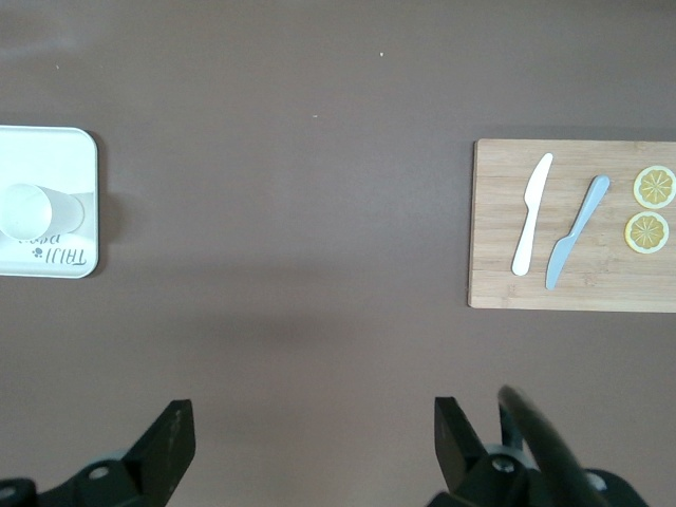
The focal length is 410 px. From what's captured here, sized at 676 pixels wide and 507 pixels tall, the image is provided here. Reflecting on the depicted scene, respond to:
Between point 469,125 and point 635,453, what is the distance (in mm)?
548

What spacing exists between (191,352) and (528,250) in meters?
0.52

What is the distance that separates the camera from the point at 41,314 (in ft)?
2.04

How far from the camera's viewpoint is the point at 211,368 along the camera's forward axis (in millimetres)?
620

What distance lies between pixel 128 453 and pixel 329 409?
1.762ft

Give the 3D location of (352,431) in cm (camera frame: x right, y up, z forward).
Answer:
(1.8, -26.8, 62.0)

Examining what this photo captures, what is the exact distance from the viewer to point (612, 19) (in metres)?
0.56

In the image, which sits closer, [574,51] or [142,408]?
[574,51]

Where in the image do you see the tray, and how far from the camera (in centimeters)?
(42, 148), 59.8 centimeters

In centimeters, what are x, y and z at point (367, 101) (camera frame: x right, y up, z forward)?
(3.8, 21.8, 58.0)

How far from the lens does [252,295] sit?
608 mm

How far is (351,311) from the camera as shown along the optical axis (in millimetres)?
605

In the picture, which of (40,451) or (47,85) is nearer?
(47,85)

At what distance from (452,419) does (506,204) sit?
0.50m

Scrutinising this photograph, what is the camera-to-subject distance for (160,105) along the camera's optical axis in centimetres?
59.0

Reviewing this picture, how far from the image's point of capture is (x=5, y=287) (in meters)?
0.62

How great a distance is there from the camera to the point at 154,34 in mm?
582
